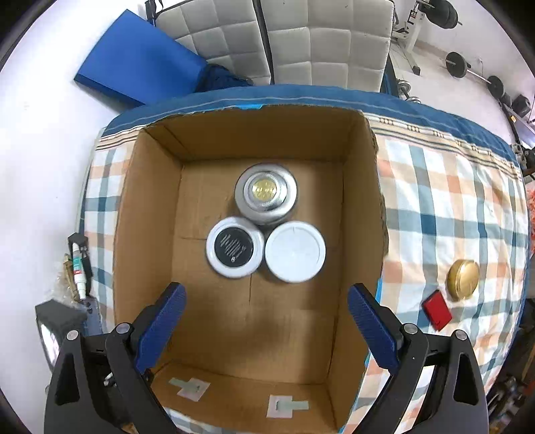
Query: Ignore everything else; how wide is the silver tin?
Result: Approximately 6.7cm.
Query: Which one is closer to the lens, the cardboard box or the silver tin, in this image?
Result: The silver tin.
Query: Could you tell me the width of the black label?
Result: Approximately 4.8cm.
